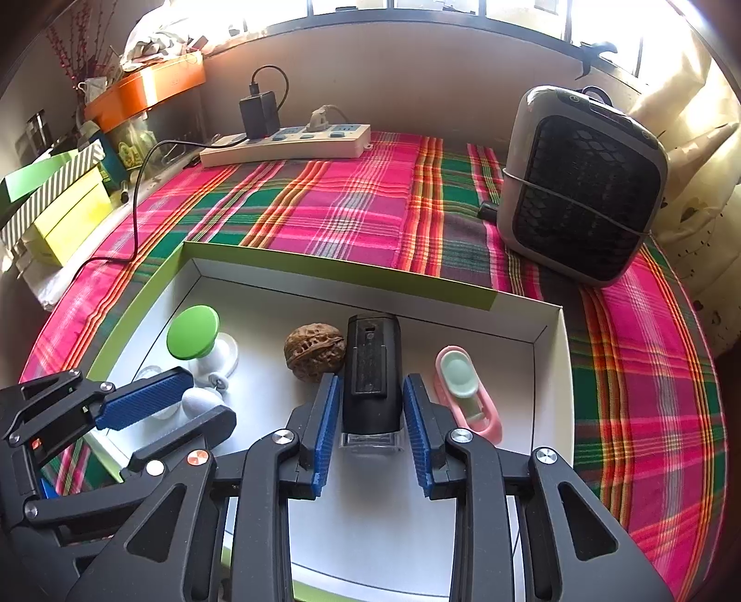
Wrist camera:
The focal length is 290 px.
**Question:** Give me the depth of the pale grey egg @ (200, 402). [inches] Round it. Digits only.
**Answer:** 4

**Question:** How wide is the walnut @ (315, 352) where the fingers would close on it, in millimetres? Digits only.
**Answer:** 29

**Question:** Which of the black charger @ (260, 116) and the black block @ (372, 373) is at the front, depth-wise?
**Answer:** black block

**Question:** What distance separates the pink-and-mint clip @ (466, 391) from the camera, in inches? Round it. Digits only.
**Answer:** 4

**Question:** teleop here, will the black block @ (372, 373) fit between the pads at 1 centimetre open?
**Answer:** Nope

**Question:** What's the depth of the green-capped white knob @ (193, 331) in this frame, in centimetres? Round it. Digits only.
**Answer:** 12

